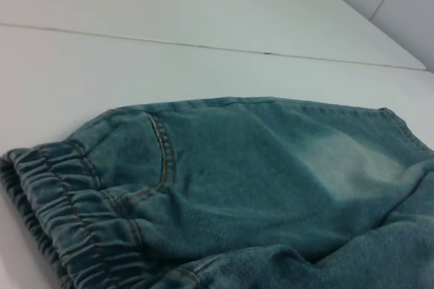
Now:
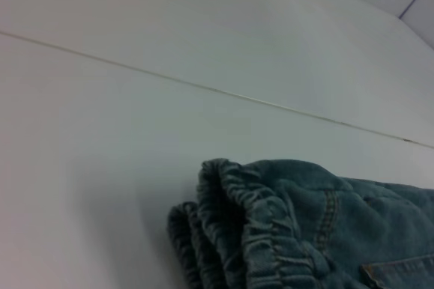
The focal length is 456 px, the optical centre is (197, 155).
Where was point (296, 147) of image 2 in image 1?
[153, 78]
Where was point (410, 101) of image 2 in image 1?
[272, 17]
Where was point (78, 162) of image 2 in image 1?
out of view
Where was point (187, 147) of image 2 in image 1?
[26, 96]
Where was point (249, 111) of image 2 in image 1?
[100, 49]
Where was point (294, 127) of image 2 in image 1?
[150, 59]
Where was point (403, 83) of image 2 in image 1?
[265, 0]
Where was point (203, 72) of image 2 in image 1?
[42, 15]
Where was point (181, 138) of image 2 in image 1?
[18, 88]
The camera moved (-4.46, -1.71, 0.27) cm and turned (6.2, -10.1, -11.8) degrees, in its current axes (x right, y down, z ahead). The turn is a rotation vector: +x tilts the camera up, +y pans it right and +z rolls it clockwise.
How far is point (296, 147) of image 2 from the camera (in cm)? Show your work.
Same point in image 1: (153, 78)
Lens distortion: small
With the camera's turn undone = (153, 78) rotated by (-6.2, 10.1, 11.8) degrees = (245, 129)
Disparity in x = 245 - 296 = -51 px
Pixels from centre = 245 - 197 = 48 px
Depth = (focal length * move right - pixels from centre * move ahead) / disparity = (456 * (-4.46) - 48 * 0.27) / (-51) = (-2033.76 - 12.96) / (-51) = -2046.72 / (-51) = 40.1 cm
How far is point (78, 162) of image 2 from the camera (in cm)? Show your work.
Same point in image 1: out of view, so can't triangulate
Depth: about 26.7 cm
